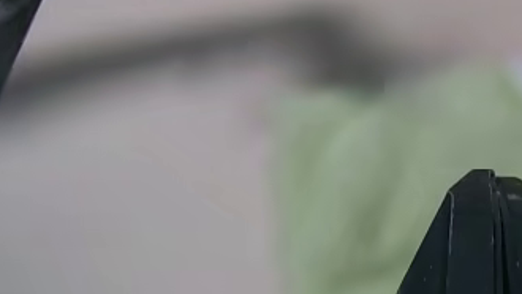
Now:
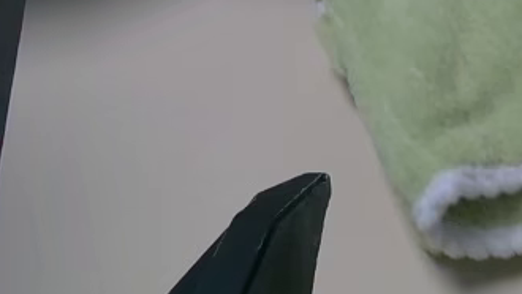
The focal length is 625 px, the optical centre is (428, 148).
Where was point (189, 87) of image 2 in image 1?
[151, 215]
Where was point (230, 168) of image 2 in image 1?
out of view
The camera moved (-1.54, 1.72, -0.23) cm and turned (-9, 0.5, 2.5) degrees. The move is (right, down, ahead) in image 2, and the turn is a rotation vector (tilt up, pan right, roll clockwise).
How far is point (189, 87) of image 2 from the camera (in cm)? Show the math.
Same point in image 1: (151, 215)
Lens distortion: small
With the camera's turn undone = (151, 215) rotated by (9, -0.5, -2.5) degrees = (147, 129)
Parallax in x = 147 - 189 = -42 px
Pixels from centre = 147 - 428 = -281 px
Depth = (focal length * move right - pixels from centre * move ahead) / parallax = (625 * (-1.54) - (-281) * (-0.23)) / (-42) = (-962.5 - 64.63) / (-42) = -1027.13 / (-42) = 24.5 cm
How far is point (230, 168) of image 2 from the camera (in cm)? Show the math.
Same point in image 1: out of view, so can't triangulate
Depth by eye: about 22.0 cm
